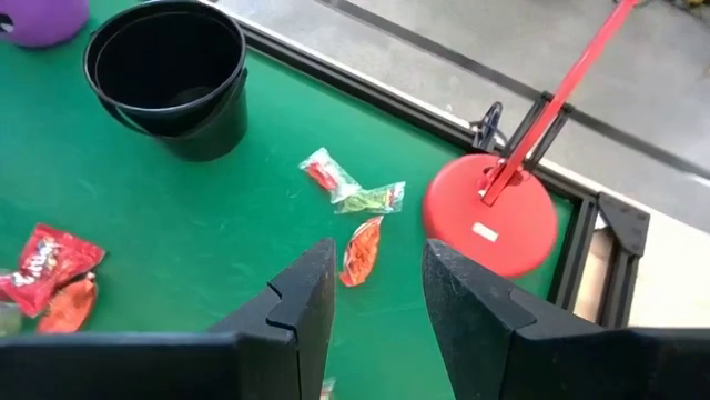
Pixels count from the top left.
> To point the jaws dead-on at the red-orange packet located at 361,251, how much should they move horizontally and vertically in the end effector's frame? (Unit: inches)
Left 0.1 in / down 4.9 in.
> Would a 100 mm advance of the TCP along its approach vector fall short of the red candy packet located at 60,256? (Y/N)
Y.
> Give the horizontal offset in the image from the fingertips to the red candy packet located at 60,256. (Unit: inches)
Left 11.9 in.
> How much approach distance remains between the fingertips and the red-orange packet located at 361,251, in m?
Around 0.233 m.
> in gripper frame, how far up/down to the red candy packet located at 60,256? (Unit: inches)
Down 4.8 in.
